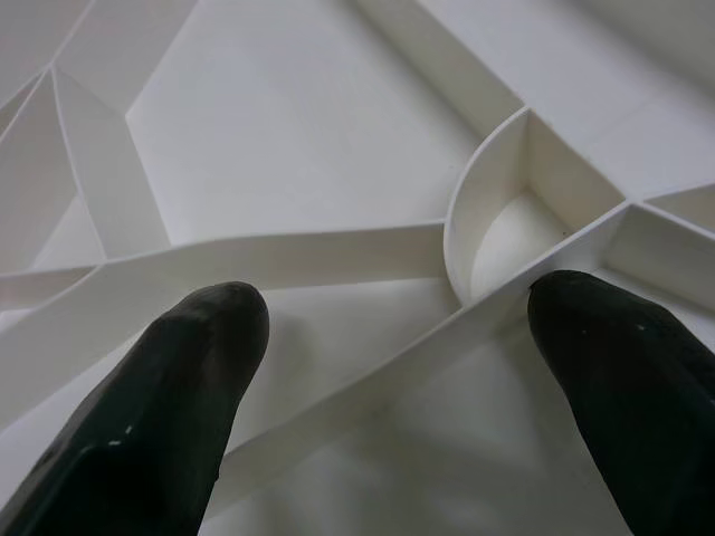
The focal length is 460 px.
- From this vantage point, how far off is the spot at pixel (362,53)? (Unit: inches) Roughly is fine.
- 6 in
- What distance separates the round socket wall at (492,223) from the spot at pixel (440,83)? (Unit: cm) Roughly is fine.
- 5 cm
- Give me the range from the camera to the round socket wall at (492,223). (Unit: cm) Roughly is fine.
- 12 cm
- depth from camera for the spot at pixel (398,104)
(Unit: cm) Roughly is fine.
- 14 cm
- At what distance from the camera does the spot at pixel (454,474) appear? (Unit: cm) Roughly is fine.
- 10 cm
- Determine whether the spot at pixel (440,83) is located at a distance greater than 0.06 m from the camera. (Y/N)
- Y
